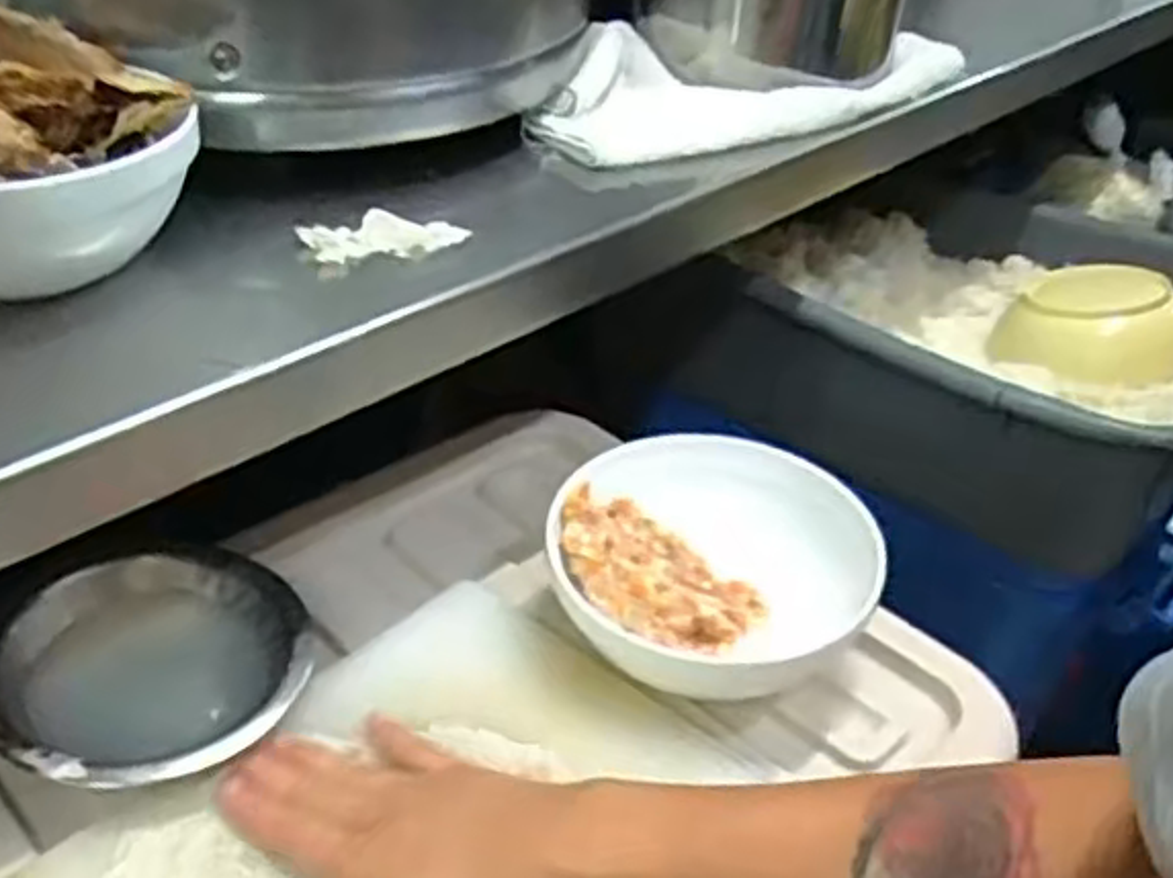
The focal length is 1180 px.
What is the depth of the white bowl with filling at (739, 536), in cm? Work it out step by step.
Opposite edges: (548, 562), (887, 562)
Real size ~ 17.8 cm
Size in the image = 887 - 548 = 339 px
Distance from the camera = focal length * real size / size in the image = 1180 * 17.8 / 339 = 62.0 cm
